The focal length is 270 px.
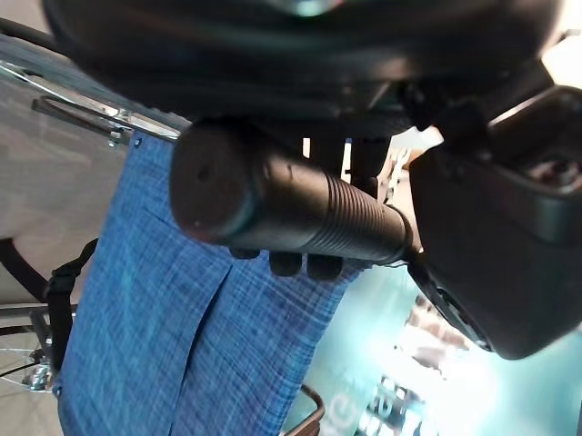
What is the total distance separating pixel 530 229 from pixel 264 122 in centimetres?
5.9

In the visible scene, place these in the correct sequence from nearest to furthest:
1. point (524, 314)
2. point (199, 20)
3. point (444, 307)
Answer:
point (199, 20)
point (524, 314)
point (444, 307)

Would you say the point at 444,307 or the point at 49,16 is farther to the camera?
the point at 444,307

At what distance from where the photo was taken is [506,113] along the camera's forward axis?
52mm

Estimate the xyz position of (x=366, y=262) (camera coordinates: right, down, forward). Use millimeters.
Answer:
(31, 17, 137)

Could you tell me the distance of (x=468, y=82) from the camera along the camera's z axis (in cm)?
5.1

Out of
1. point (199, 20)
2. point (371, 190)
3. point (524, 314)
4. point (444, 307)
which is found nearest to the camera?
point (199, 20)

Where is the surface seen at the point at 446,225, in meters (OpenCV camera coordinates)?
(0.035, 0.000, 0.068)

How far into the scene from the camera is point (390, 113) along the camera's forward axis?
66 millimetres

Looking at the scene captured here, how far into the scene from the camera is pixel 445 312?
0.093 meters

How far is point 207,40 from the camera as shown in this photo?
1.53 inches

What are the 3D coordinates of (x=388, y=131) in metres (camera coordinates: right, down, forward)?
(0.023, -0.027, 0.077)

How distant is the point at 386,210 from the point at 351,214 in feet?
0.105

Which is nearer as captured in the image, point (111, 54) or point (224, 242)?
point (111, 54)

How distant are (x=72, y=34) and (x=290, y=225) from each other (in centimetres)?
5.0

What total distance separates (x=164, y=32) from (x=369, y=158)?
3.82 inches

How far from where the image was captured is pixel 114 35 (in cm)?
3.9

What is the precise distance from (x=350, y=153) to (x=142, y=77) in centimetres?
9.9

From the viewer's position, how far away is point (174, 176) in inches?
2.74

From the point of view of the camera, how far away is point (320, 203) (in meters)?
0.074

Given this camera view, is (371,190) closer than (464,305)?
No

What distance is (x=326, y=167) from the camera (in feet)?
0.411
